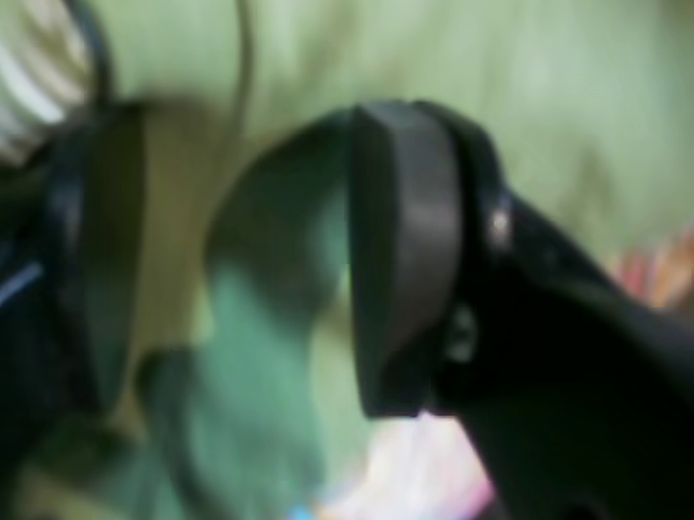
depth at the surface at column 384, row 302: 9.5 cm
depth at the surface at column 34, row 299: 8.2 cm
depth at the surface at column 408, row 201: 8.9 cm
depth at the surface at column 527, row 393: 8.6 cm
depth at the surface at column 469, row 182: 9.1 cm
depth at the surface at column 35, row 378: 8.6 cm
